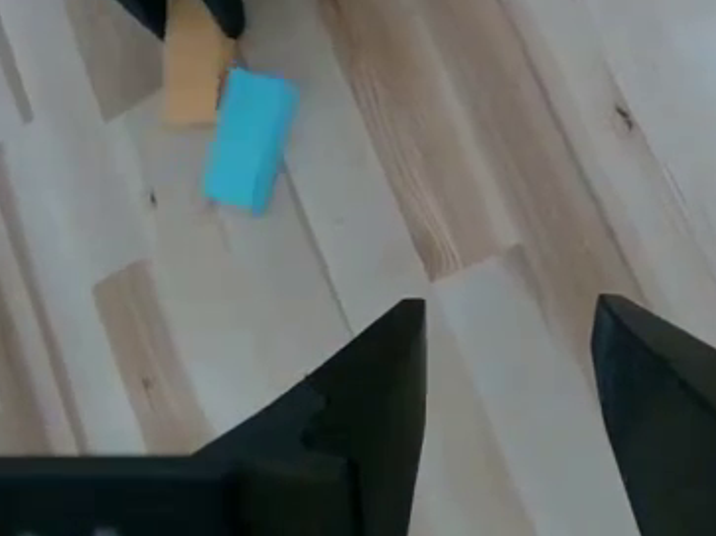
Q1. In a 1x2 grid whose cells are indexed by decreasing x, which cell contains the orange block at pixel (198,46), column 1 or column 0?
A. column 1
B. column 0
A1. A

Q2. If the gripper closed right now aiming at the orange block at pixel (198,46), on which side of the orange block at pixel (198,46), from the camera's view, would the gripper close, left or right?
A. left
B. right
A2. B

